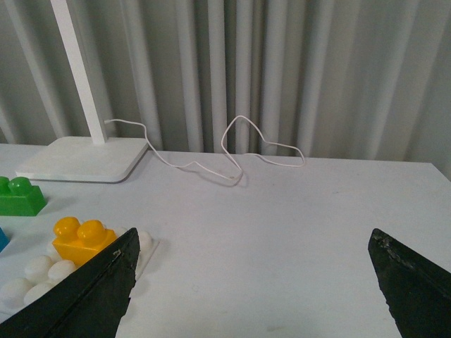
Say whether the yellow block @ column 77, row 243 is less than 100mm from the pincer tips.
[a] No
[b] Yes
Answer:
[a]
